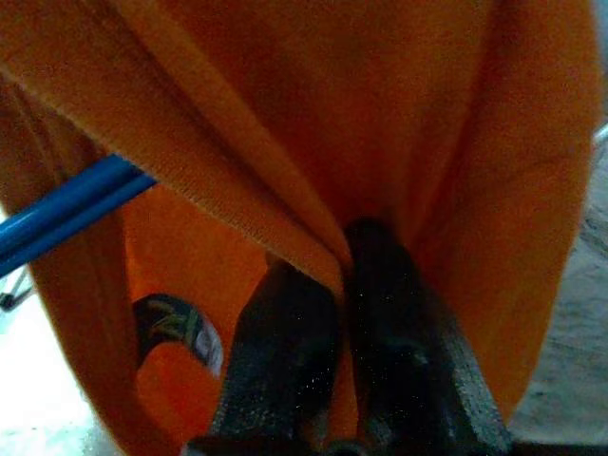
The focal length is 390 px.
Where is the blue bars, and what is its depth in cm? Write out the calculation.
Position in the image: (66, 214)
Opposite edges: (53, 190), (79, 231)
Size in the image = sqrt((79 - 53)^2 + (231 - 190)^2) = 49 px
True size: about 1.1 cm
Depth = focal length * true size / size in the image = 390 * 1.1 / 49 = 8.8 cm
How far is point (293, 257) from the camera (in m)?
0.06
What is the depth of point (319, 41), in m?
0.07
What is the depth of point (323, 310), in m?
0.06
